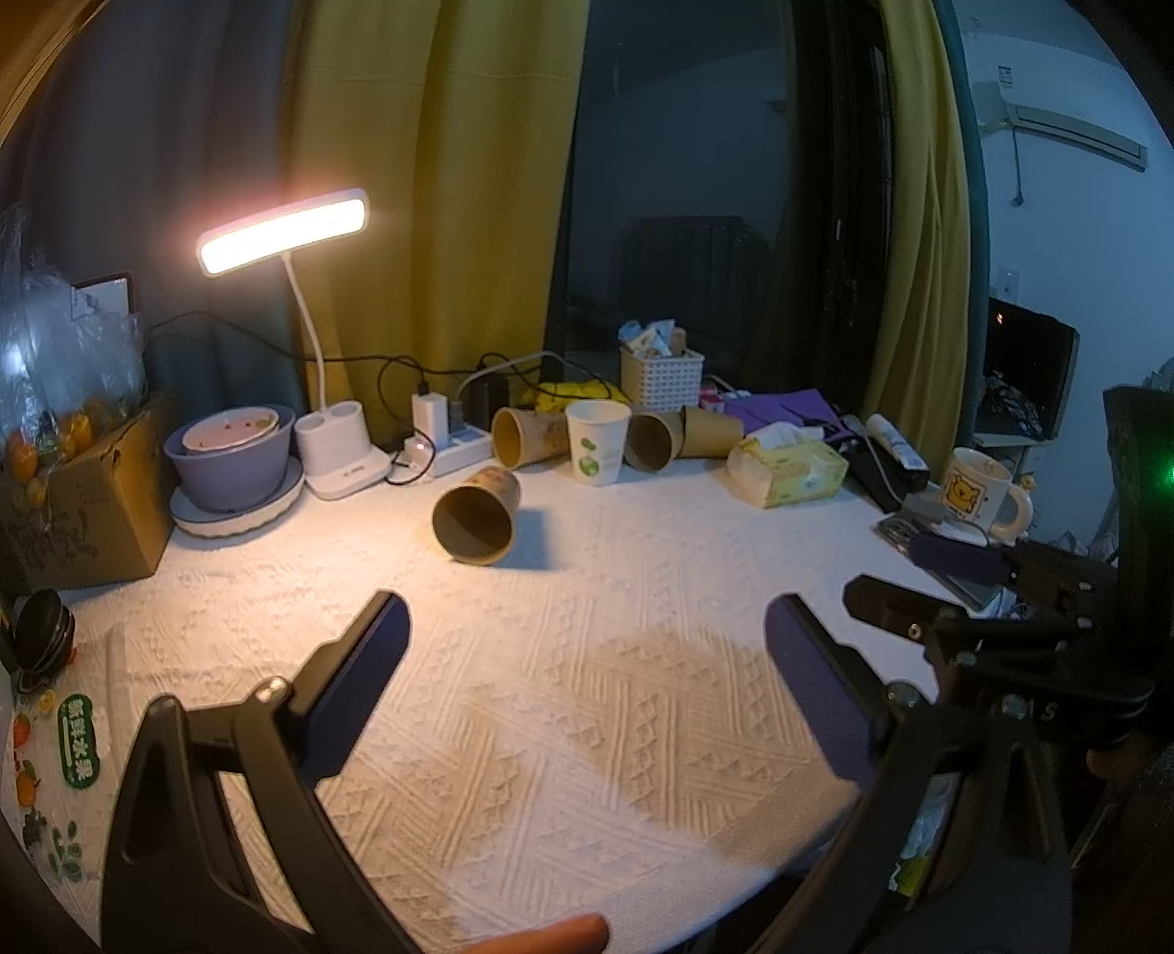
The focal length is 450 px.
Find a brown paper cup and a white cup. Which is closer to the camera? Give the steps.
Brown paper cup: pixel (475, 514), depth ≈ 39.7 cm
White cup: pixel (596, 425), depth ≈ 46.8 cm
Comparison: 39.7 < 46.8
Closer to the camera: brown paper cup
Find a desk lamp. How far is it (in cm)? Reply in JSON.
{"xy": [340, 459], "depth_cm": 47.3}
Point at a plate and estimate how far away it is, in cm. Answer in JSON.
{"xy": [205, 525], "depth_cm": 32.3}
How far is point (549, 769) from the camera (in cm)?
20.9
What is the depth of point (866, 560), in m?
0.380
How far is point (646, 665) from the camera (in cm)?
28.3
